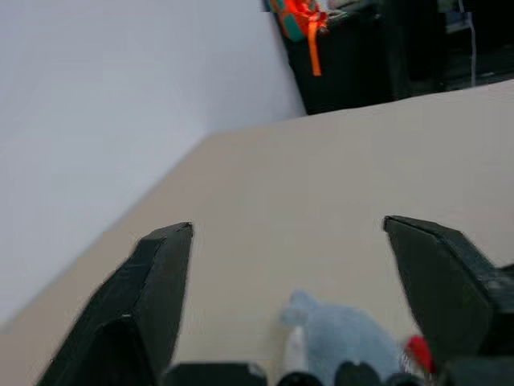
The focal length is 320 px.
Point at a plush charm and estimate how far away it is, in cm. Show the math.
Location: (331, 335)
Opposite edges: (291, 331), (399, 365)
Apparent size = sqrt((399 - 291)**2 + (365 - 331)**2) = 113 px
Physical size ~ 6.2 cm
Depth = focal length * physical size / apparent size = 320 * 6.2 / 113 = 17.6 cm
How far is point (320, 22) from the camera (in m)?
1.142
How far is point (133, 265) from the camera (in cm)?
7.1
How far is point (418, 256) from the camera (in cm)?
8.6
